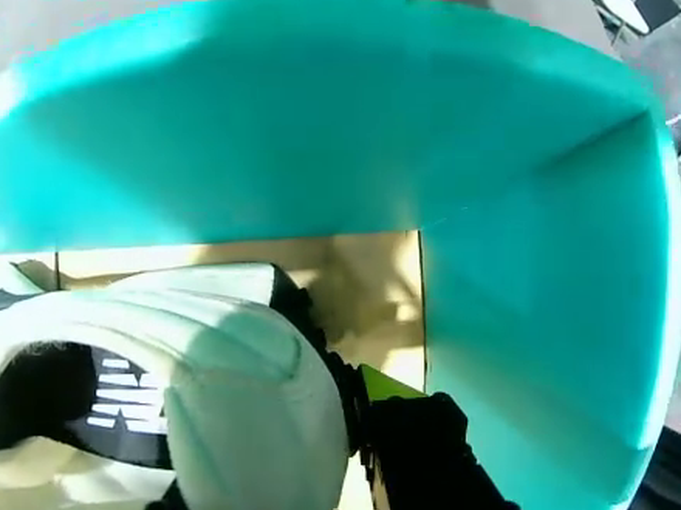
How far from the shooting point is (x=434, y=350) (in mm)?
156

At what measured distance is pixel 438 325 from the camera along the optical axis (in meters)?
0.151

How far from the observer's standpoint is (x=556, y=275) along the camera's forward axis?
7.0 centimetres

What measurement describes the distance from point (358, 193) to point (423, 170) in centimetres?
2.4

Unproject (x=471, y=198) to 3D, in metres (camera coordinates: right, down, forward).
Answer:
(0.045, -0.019, 0.105)

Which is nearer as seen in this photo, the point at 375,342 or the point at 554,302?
the point at 554,302

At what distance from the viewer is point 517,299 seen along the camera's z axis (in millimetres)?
88

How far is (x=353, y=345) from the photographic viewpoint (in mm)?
164

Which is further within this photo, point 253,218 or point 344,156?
point 253,218

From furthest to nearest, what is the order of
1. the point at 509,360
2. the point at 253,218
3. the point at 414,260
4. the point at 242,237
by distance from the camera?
the point at 414,260, the point at 242,237, the point at 253,218, the point at 509,360

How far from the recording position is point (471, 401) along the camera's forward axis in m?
0.118

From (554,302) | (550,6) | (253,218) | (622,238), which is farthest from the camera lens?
(550,6)

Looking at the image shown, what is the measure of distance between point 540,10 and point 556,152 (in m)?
0.277

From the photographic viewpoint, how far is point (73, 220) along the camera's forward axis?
0.087 metres

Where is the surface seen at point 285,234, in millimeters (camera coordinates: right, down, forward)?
(-25, -10, 149)

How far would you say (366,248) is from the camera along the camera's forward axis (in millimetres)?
164

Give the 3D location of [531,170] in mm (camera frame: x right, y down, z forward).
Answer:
(52, -23, 76)

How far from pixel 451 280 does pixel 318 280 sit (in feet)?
0.211

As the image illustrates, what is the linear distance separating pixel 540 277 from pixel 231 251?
0.443 feet

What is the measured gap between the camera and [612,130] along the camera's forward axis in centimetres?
4.6

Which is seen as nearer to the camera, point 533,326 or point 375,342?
point 533,326

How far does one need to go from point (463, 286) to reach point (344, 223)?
55mm

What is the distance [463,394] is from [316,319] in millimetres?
80
